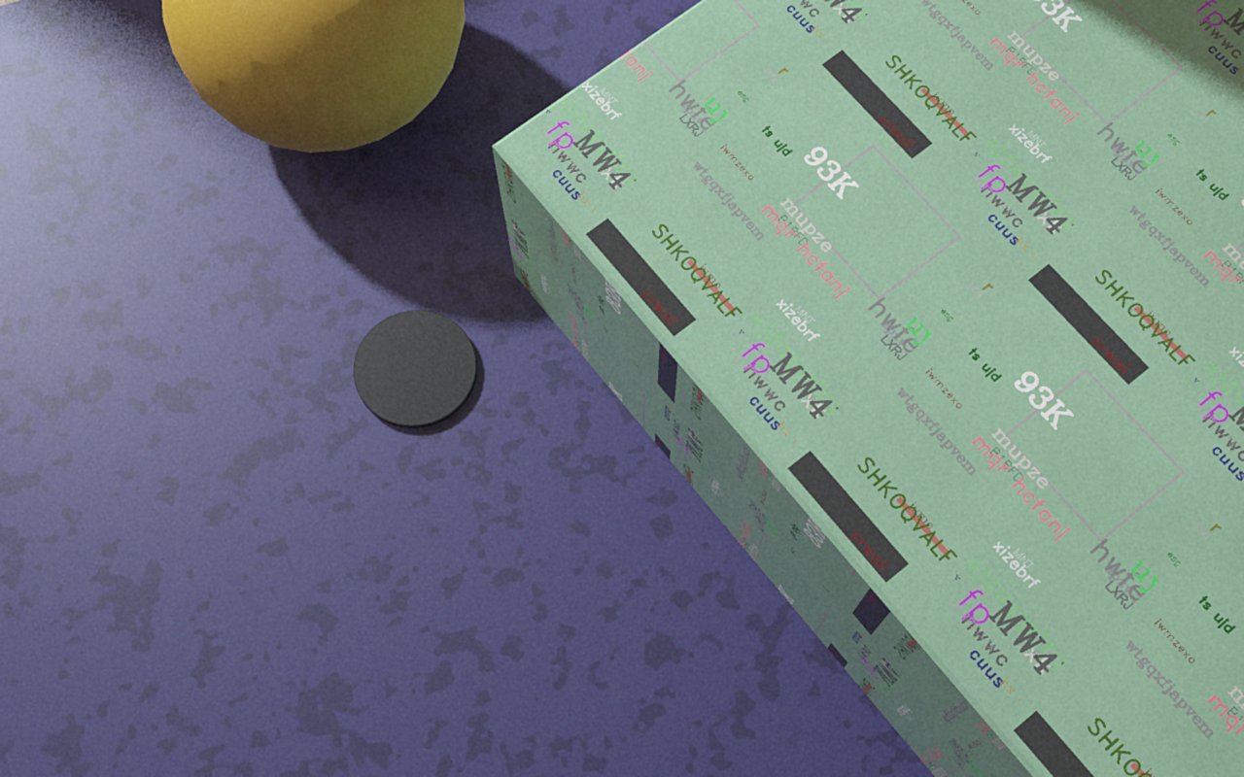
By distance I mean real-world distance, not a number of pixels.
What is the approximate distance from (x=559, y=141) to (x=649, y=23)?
8.6 cm

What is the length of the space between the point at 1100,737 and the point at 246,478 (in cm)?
16.9

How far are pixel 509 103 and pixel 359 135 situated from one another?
0.138 feet

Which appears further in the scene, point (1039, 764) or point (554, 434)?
point (554, 434)

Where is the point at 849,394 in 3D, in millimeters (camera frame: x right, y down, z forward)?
(37, 1, 252)

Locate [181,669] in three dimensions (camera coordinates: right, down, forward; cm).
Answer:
(-8.5, 5.4, 29.5)

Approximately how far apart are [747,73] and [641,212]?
0.033m

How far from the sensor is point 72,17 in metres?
0.343

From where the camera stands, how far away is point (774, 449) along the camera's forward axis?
0.249m

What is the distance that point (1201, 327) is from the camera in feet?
0.837

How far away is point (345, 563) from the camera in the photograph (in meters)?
0.302

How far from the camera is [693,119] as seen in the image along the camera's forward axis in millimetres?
268

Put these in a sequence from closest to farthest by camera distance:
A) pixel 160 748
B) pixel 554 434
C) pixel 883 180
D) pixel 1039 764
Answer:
pixel 1039 764
pixel 883 180
pixel 160 748
pixel 554 434

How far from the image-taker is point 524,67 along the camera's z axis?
33.8 centimetres

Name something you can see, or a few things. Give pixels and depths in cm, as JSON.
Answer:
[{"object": "coin", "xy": [415, 369], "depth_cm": 31.3}]

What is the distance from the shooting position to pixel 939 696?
0.815 ft

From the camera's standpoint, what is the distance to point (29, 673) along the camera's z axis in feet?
0.969

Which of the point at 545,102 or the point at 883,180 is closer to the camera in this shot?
the point at 883,180
